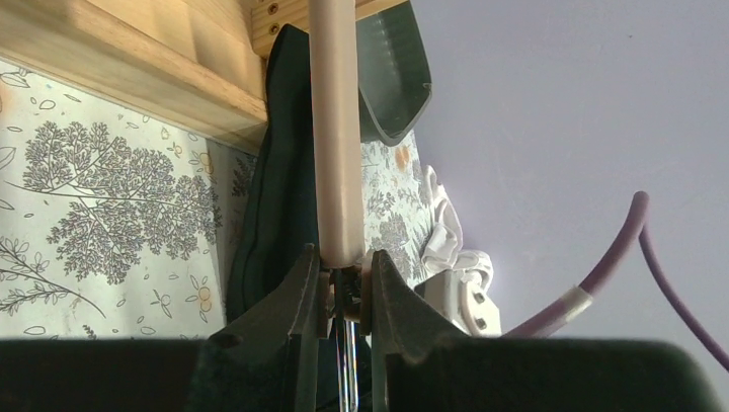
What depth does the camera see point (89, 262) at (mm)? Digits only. 222
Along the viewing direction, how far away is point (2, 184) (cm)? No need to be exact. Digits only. 19
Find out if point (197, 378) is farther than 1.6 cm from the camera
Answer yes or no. yes
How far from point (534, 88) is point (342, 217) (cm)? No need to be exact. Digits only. 76
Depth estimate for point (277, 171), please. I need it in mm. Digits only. 327
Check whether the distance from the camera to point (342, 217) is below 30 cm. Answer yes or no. yes
